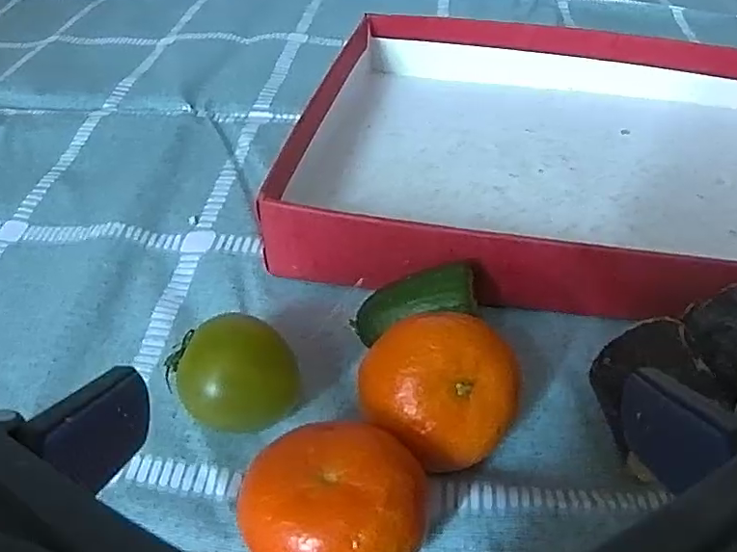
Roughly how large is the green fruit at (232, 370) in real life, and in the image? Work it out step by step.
Real size ≈ 3.3 cm
Edge pixels: (202, 324), (269, 425)
Size in the image = √((269 − 202)² + (425 − 324)²) = 121 px
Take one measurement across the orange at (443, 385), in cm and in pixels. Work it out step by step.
Real size ≈ 4.0 cm
Edge pixels: (383, 335), (503, 435)
Size in the image = √((503 − 383)² + (435 − 335)²) = 156 px
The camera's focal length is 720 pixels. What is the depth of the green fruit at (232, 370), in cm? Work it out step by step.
Distance = focal length × real size ÷ size in the image = 720 × 3.3 ÷ 121 = 19.6 cm
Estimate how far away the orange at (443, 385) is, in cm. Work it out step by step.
Distance = focal length × real size ÷ size in the image = 720 × 4.0 ÷ 156 = 18.5 cm
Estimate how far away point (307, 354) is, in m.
0.225
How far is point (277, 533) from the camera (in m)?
0.144
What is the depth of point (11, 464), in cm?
7.8
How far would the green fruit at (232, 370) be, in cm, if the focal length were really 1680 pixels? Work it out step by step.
Distance = focal length × real size ÷ size in the image = 1680 × 3.3 ÷ 121 = 45.8 cm
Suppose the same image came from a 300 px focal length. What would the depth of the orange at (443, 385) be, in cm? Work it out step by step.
Distance = focal length × real size ÷ size in the image = 300 × 4.0 ÷ 156 = 7.7 cm
